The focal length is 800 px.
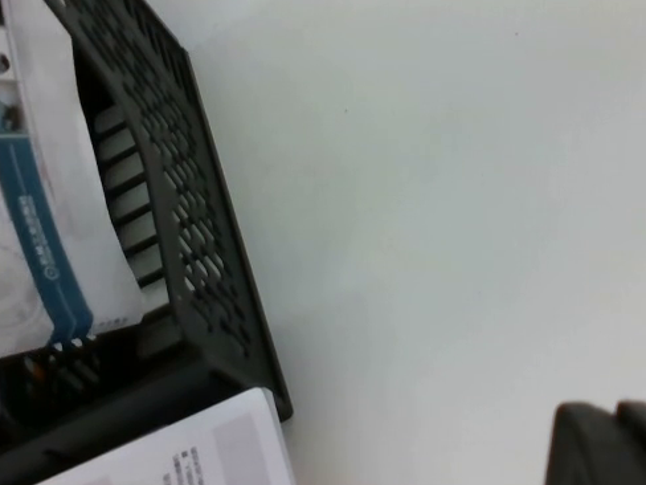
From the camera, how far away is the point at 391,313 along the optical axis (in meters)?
0.403

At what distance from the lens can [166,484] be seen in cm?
32.9

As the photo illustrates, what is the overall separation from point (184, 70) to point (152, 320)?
0.543 feet

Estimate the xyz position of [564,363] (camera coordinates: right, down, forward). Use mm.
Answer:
(107, 54, 364)

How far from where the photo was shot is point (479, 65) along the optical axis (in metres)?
0.442

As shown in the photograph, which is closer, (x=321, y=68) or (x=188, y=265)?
(x=188, y=265)

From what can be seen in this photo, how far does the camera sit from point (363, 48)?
0.476 metres

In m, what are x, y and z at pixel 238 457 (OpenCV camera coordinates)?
(-0.034, 0.087, 0.324)

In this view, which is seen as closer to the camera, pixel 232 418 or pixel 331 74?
pixel 232 418

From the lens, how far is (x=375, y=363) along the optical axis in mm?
396

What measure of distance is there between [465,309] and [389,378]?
0.162ft

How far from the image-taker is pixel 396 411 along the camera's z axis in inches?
15.05

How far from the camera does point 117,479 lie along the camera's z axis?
338mm

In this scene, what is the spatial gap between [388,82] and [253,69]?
0.301 feet

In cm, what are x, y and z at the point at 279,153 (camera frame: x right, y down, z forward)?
(-2.5, -5.2, 46.8)

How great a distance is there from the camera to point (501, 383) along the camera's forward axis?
370 millimetres

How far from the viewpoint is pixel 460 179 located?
420 mm

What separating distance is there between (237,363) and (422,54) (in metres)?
0.217

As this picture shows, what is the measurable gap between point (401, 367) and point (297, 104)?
17.6 centimetres

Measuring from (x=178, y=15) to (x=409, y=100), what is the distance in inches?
6.07

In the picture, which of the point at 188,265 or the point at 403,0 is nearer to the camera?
the point at 188,265
